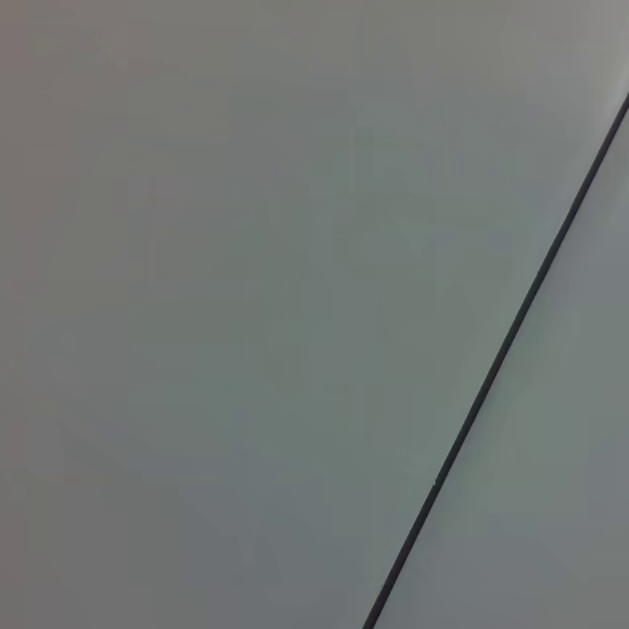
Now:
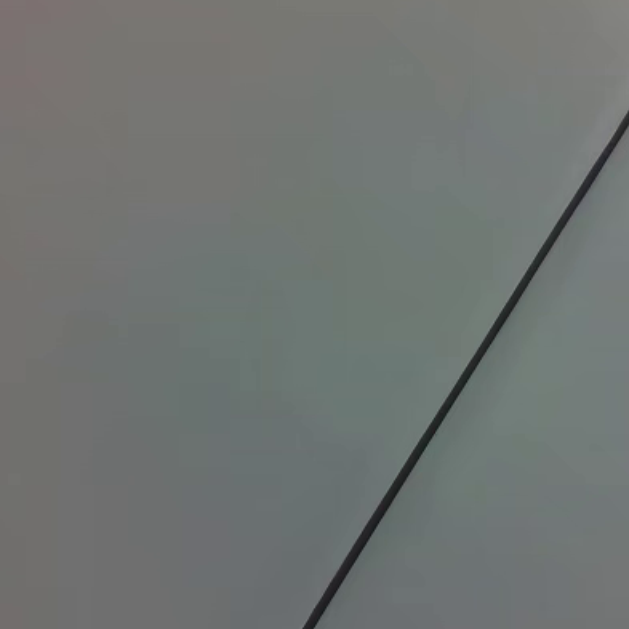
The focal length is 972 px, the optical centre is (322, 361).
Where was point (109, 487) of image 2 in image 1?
[98, 619]
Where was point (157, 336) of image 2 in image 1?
[136, 459]
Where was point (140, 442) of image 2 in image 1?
[126, 569]
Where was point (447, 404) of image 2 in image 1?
[430, 499]
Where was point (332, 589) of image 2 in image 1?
out of view
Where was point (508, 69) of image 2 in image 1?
[458, 163]
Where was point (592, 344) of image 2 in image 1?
[567, 426]
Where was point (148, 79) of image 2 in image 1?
[109, 204]
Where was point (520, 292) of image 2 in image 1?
[491, 380]
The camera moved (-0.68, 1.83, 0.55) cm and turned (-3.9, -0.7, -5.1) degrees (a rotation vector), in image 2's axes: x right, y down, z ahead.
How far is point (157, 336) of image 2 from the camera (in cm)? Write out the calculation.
Match in image 1: (136, 459)
Lens distortion: small
Corrected for the turn = (136, 459) rotated by (3.9, 0.7, 5.1) degrees = (144, 376)
Disparity in y = 376 - 336 = 40 px
Pixels from centre = 376 - 361 = 15 px
Depth = (focal length * move down - pixels from centre * move ahead) / disparity = (972 * 1.83 - 15 * 0.55) / 40 = (1778.76 - 8.25) / 40 = 1770.51 / 40 = 44.3 cm
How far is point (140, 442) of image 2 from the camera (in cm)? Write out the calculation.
Match in image 1: (126, 569)
Lens distortion: small
Corrected for the turn = (126, 569) rotated by (3.9, 0.7, 5.1) degrees = (126, 483)
Disparity in y = 483 - 442 = 41 px
Pixels from centre = 483 - 361 = 122 px
Depth = (focal length * move down - pixels from centre * move ahead) / disparity = (972 * 1.83 - 122 * 0.55) / 41 = (1778.76 - 67.1) / 41 = 1711.66 / 41 = 41.7 cm
